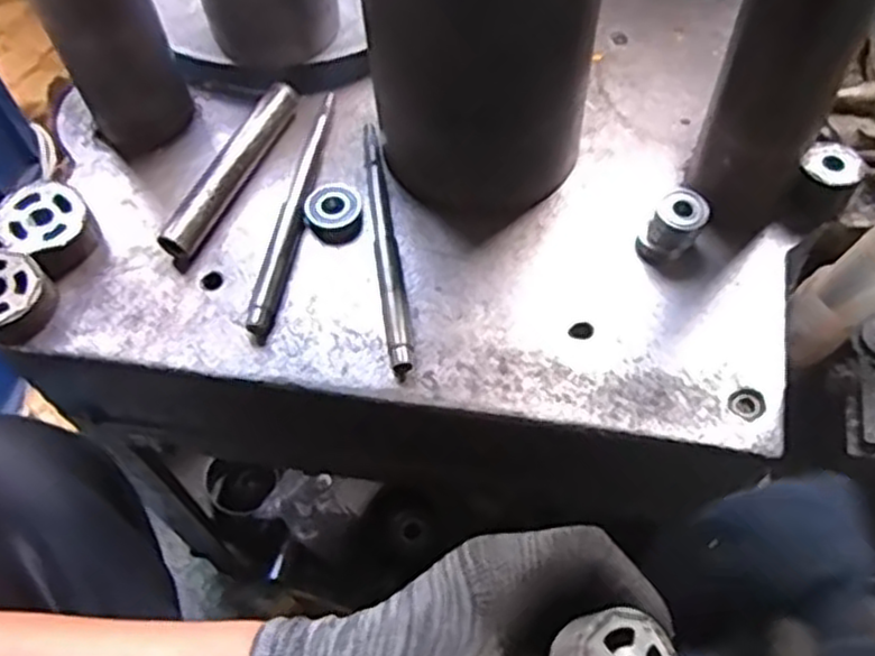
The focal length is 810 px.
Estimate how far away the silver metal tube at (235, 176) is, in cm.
51.3
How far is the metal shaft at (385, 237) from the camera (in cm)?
49.2
